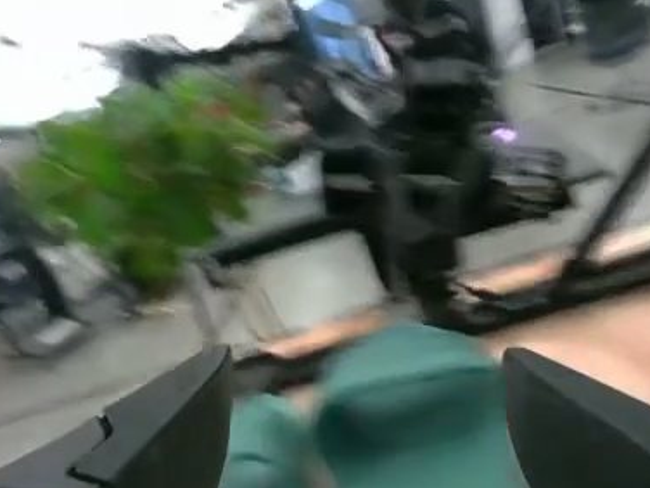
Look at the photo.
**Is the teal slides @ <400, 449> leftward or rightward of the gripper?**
Looks like right.

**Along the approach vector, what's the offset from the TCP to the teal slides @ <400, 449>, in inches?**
6.1 in.

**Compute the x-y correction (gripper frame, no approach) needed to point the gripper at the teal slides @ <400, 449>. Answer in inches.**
Move the gripper 1.3 in right and 5.4 in down.

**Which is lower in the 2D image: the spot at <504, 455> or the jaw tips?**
In the 2D image, the spot at <504, 455> appears lower than the jaw tips.

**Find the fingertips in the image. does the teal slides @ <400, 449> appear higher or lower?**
In the image, the teal slides @ <400, 449> appears lower than the fingertips.

